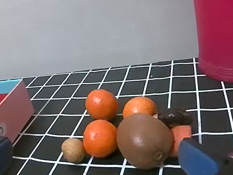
Q1. Let me know the depth of the kiwi at pixel <143, 146>. Measure in inches.
A1. approx. 8.9 in

Q2. the depth at the dark fruit at pixel <175, 117>, in inches?
A2. approx. 9.9 in

Q3. Estimate the distance that separates the dark fruit at pixel <175, 117> and the kiwi at pixel <143, 146>. Measure in inches.
A3. approx. 2.0 in

Q4. The small tan fruit at pixel <73, 149> width, in inches?
A4. approx. 0.9 in

Q5. So how far away from us is the small tan fruit at pixel <73, 149> in this picture, in inches?
A5. approx. 10.5 in

